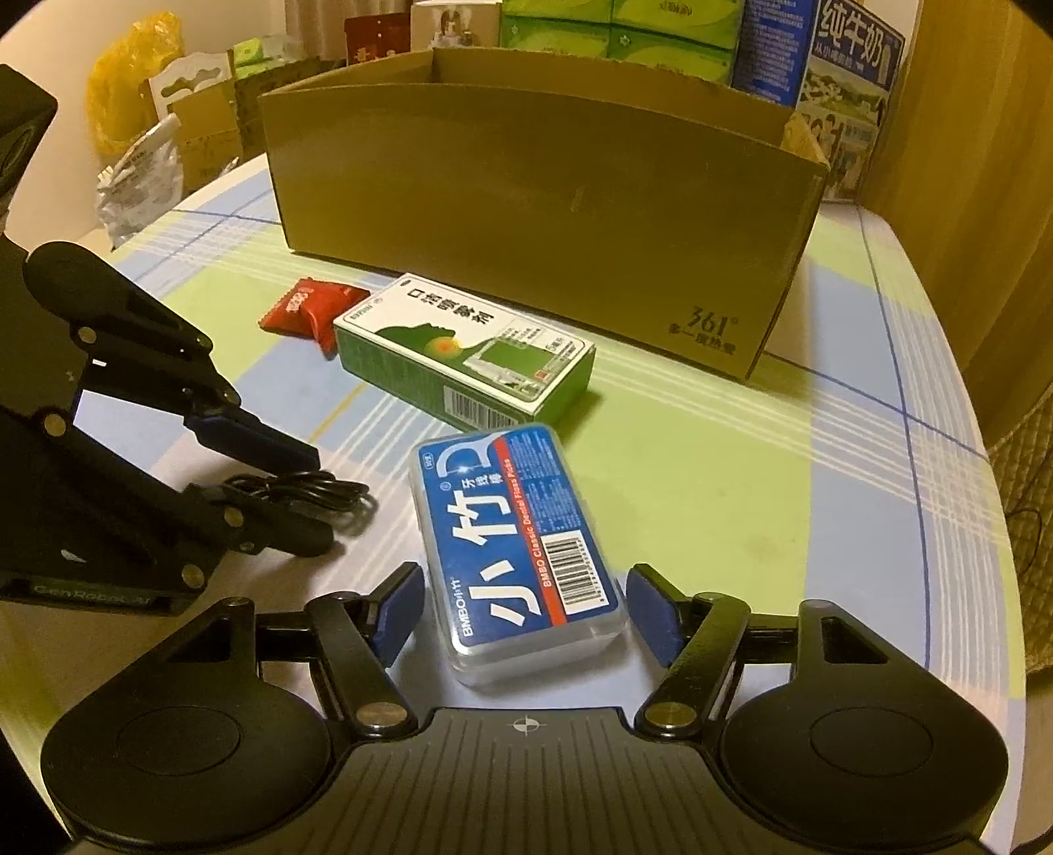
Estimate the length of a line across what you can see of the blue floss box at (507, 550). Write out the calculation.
Actual size ~ 5.0 cm
Opposite edges: (428, 567), (591, 533)
Apparent size = sqrt((591 - 428)**2 + (567 - 533)**2) = 167 px
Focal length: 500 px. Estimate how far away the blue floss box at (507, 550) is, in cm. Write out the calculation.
Depth = focal length * actual size / apparent size = 500 * 5.0 / 167 = 15.0 cm
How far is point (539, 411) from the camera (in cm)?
19.6
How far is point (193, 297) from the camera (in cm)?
29.0
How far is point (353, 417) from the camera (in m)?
0.223
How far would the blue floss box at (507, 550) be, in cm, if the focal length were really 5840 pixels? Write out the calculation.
Depth = focal length * actual size / apparent size = 5840 * 5.0 / 167 = 174.9 cm
